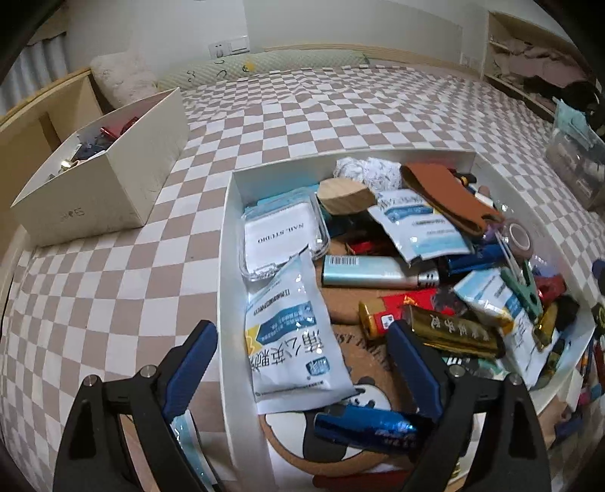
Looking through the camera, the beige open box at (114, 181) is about 7 in away.
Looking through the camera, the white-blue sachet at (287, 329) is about 5 in away.
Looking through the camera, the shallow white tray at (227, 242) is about 6 in away.
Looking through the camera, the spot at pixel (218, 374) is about 6 in away.
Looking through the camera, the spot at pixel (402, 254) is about 5 in away.
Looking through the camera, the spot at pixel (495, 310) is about 4 in away.
